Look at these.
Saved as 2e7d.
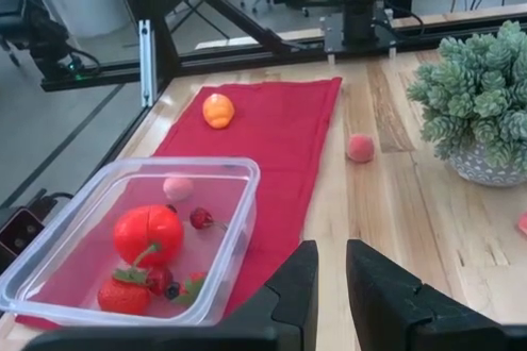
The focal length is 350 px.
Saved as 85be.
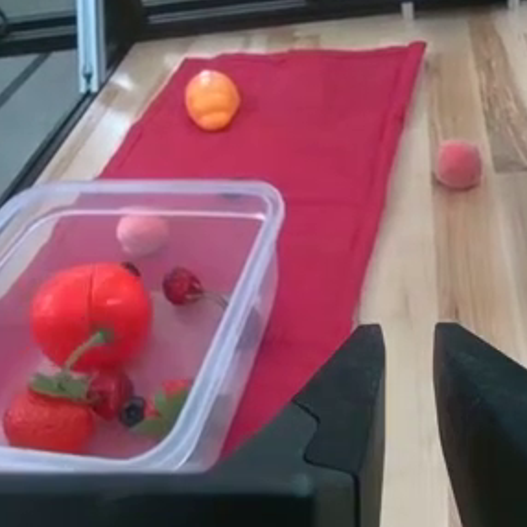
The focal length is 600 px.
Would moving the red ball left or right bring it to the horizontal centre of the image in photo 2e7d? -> Left.
